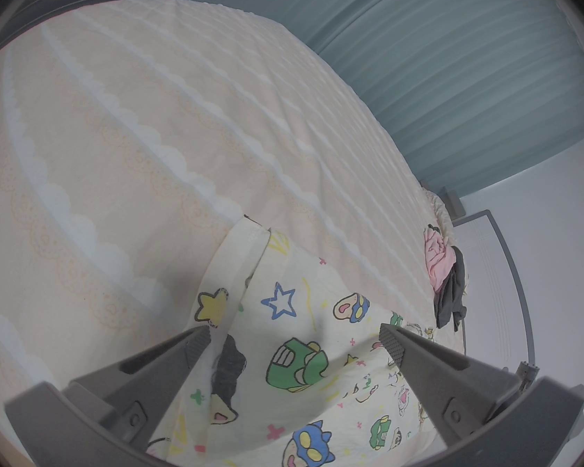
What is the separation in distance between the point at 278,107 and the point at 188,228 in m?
0.222

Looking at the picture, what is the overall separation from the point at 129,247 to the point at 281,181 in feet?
0.459

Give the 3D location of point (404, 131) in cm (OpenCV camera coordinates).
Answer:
(85.7, -79.1, 113.1)

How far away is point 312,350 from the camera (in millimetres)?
115

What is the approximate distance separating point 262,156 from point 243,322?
15.1 cm

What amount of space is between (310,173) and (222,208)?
0.127 m

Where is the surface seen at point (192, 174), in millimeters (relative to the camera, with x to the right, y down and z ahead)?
(-73, -44, 121)

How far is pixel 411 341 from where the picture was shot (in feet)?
0.203

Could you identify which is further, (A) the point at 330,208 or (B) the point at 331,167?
(B) the point at 331,167

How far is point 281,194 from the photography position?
0.173m

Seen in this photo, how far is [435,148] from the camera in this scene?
44.57 inches

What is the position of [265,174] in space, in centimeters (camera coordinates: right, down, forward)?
(-2.6, -5.6, 16.8)

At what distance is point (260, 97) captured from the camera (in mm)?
213

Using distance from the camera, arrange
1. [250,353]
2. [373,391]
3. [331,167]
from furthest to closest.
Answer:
[331,167] → [373,391] → [250,353]

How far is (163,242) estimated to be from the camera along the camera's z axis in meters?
0.094

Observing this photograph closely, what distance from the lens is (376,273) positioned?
238 mm

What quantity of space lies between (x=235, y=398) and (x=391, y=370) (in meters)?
0.176

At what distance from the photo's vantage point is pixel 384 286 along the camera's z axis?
240 mm

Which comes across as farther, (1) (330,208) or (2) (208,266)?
(1) (330,208)

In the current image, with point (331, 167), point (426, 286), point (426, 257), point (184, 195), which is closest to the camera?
point (184, 195)

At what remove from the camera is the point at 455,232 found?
1.188 meters

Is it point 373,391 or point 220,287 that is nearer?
point 220,287

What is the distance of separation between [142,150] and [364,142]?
514 millimetres
